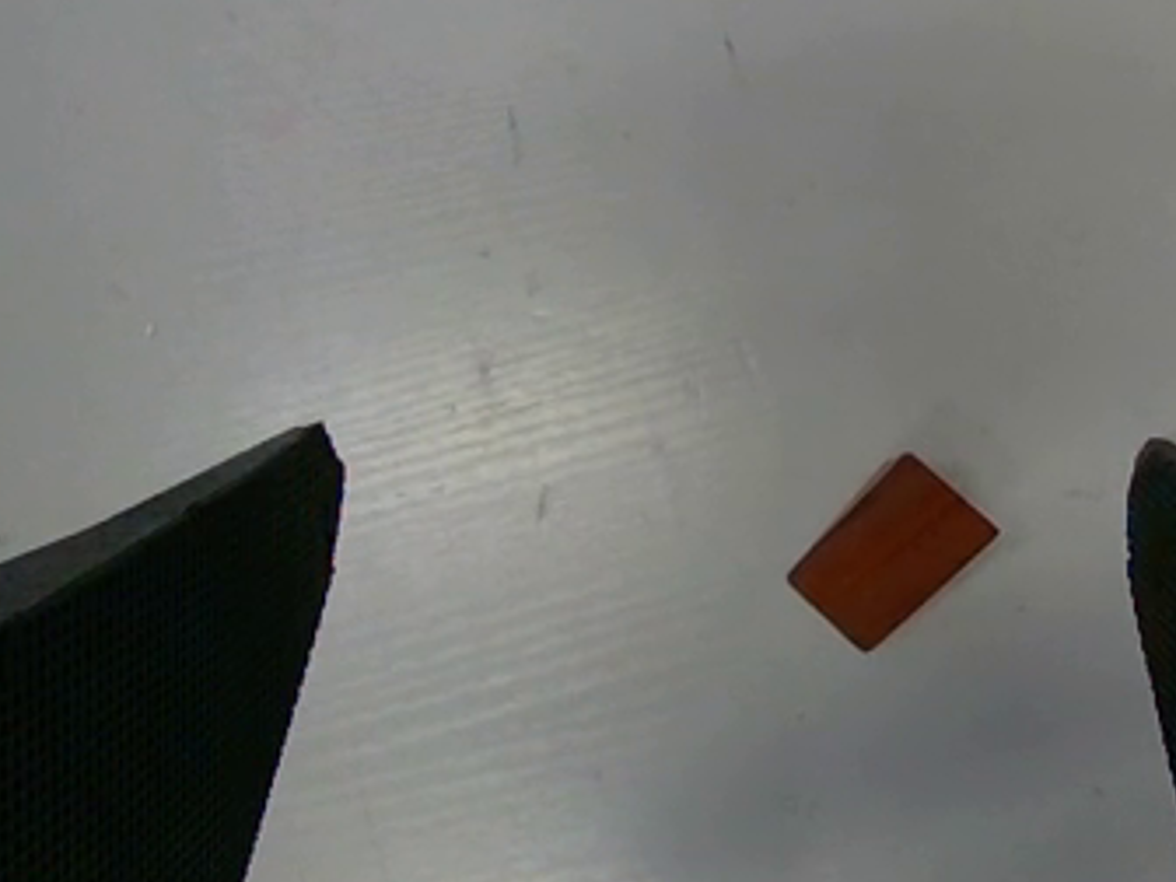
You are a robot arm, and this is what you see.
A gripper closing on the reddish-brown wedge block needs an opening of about 3 cm.
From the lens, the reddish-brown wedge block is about 34 cm away.
